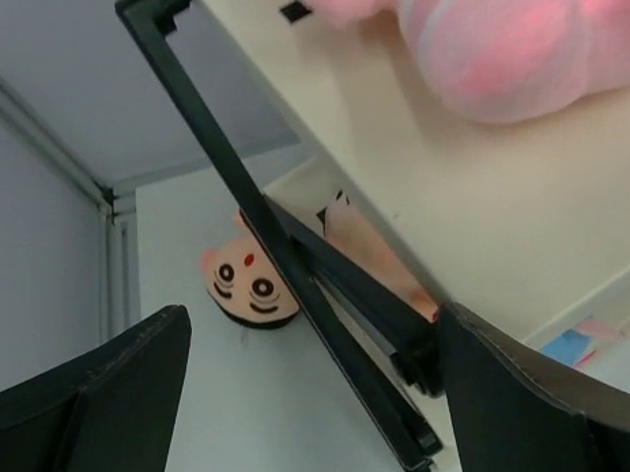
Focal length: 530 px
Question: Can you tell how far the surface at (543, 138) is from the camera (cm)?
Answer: around 18 cm

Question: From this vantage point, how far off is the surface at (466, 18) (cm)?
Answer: around 14 cm

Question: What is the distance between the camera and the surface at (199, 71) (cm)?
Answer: around 63 cm

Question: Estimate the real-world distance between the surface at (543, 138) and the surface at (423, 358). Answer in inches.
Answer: around 3 in

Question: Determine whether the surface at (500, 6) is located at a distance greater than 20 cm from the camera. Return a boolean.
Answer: false

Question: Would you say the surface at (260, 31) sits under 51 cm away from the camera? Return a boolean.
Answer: true

